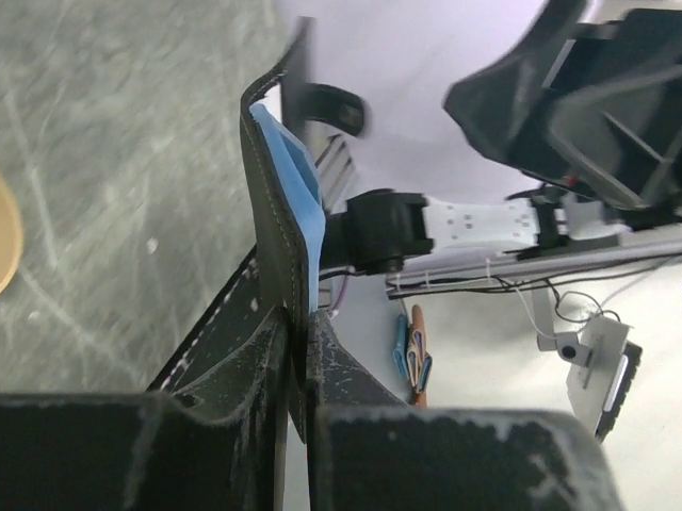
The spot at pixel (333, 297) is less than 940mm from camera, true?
Yes.
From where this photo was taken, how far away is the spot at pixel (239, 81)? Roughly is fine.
49cm.
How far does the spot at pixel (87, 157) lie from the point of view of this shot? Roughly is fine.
29cm.
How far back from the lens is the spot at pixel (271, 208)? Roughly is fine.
13cm.
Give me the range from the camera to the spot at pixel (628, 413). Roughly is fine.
117cm.
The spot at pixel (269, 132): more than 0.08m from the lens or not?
Yes.
